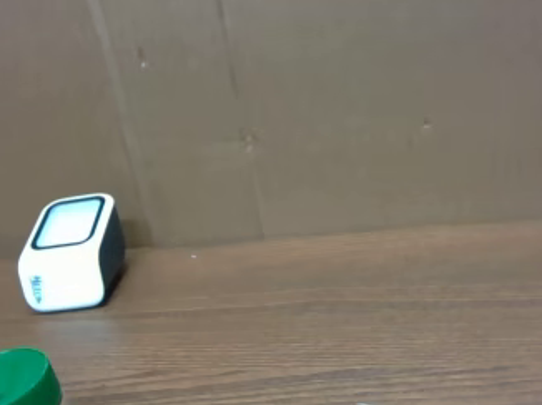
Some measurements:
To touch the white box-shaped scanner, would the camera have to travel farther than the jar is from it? yes
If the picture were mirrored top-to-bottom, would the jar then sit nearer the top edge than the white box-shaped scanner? yes
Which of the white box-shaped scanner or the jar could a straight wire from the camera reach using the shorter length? the jar
